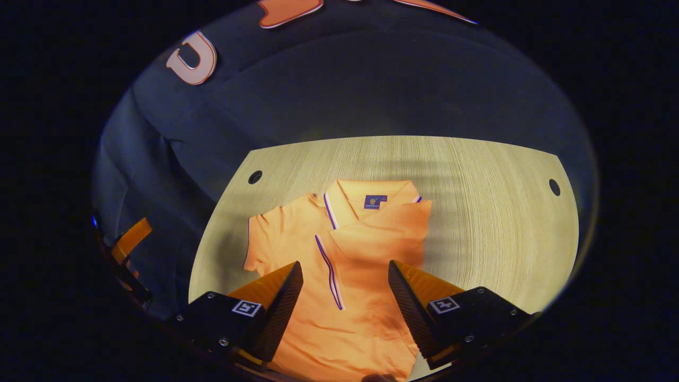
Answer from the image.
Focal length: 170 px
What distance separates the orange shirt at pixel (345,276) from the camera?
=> Depth: 23.9 cm.
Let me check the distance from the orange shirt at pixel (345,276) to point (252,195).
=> About 35.0 cm apart.
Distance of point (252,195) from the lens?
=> Depth: 43.4 cm.
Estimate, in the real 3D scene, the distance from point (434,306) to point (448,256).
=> Around 20.1 cm.
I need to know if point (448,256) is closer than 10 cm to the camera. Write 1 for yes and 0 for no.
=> 0
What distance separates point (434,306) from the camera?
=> It's about 6.1 cm away.
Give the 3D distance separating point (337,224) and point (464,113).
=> The distance is about 37.7 cm.
